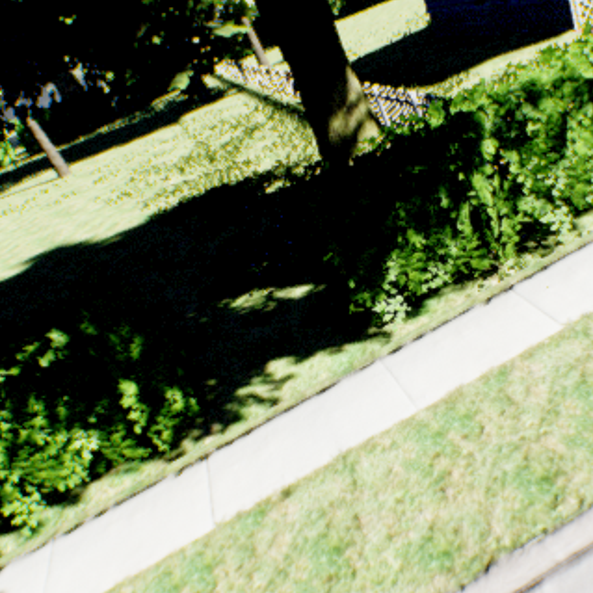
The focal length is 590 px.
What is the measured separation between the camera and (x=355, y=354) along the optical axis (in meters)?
7.39

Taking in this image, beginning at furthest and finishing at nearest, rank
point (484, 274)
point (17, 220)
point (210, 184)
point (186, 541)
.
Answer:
point (17, 220)
point (210, 184)
point (484, 274)
point (186, 541)

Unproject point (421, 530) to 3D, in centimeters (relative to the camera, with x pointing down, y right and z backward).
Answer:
(187, 102, -462)

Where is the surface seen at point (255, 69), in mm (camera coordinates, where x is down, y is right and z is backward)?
(-12143, -1897, -32764)

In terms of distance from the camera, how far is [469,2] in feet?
69.9

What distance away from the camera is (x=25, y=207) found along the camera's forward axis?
31.5 m

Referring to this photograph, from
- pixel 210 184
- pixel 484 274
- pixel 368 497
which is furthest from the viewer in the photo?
pixel 210 184

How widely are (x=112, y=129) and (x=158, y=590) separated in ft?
163

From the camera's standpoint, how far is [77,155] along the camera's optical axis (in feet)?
143

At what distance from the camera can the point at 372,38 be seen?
34100mm

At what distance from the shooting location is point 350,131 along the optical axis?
8.00m

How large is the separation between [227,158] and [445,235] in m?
15.2

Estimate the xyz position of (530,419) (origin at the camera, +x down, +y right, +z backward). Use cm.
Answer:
(109, 211, -503)

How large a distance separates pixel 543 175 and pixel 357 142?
237 cm

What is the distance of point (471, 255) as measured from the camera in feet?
24.3

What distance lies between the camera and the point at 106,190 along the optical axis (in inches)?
1020

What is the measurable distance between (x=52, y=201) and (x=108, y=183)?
3573 millimetres

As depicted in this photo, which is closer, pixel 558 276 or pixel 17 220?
pixel 558 276

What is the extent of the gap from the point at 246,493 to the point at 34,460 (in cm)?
244

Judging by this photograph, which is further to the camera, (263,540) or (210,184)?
(210,184)

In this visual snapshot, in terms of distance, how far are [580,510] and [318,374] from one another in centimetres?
381

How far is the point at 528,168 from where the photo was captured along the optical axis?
23.3 ft

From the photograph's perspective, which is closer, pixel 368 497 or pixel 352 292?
pixel 368 497
